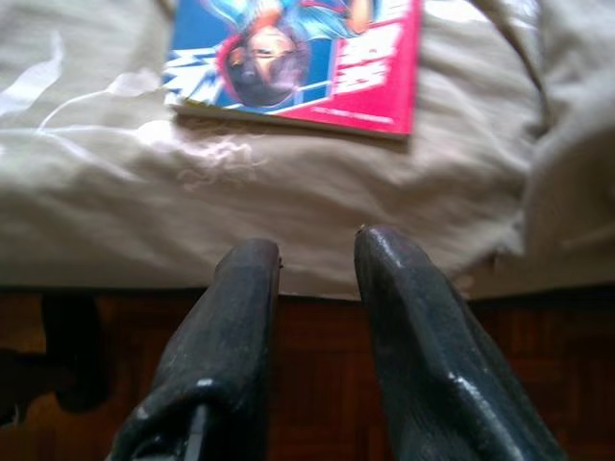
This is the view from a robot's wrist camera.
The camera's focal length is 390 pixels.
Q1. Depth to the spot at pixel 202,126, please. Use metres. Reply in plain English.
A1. About 0.230 meters from the camera.

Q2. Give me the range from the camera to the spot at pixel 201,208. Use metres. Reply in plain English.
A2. That's 0.244 meters.

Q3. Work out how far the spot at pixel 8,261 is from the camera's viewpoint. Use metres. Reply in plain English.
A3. 0.266 meters, roughly.

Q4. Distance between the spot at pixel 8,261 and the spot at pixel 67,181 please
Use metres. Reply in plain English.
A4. 0.089 meters or so.

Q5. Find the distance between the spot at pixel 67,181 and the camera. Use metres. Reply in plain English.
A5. The depth is 0.231 meters.

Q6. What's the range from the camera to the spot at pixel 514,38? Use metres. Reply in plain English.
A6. The spot at pixel 514,38 sits about 0.236 meters away.

